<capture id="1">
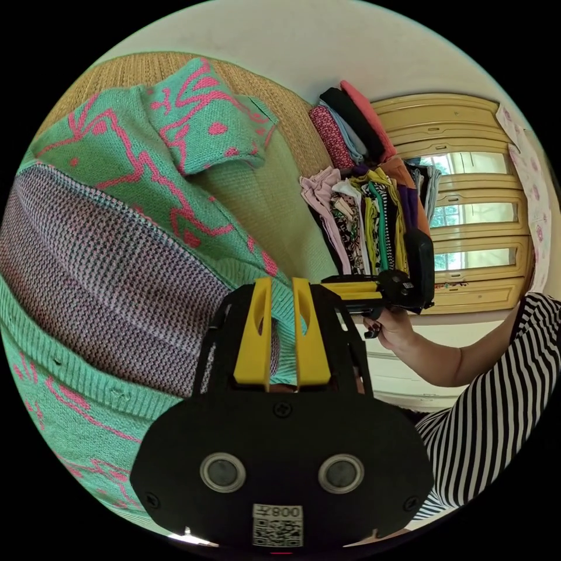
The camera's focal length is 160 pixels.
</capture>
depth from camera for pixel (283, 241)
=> 13.6 inches.
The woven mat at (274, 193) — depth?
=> 13.1 inches.
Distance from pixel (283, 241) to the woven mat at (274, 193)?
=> 4.4 inches.
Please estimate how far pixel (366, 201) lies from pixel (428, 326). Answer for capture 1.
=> 65.0 inches.
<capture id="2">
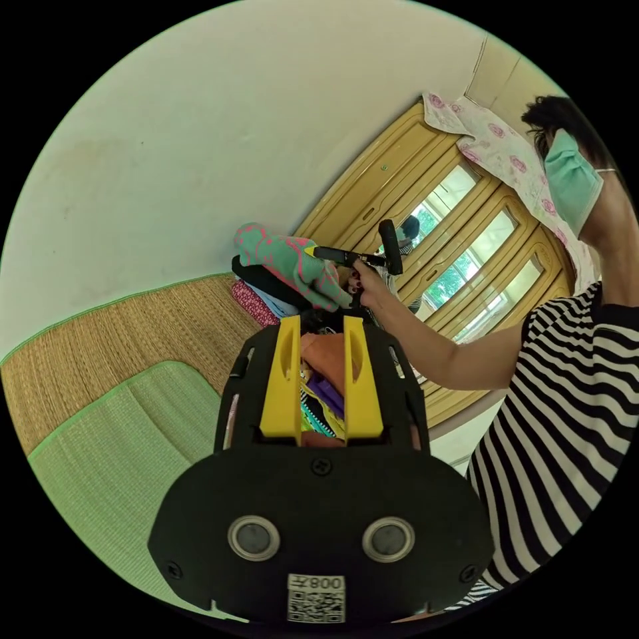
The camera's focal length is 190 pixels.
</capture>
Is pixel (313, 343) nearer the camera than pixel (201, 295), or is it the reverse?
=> Pixel (313, 343).
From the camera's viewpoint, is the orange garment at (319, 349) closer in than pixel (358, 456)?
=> No.
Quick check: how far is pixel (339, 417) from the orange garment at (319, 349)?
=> 7.4 inches.
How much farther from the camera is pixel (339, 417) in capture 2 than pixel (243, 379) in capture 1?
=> 15.5 inches.
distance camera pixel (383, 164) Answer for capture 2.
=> 32.0 inches.
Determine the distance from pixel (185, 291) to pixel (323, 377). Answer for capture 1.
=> 6.4 inches.
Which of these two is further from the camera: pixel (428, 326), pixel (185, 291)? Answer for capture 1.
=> Pixel (428, 326).
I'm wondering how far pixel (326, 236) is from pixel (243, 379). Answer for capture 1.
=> 20.1 inches.
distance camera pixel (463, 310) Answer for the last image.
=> 39.4 inches.
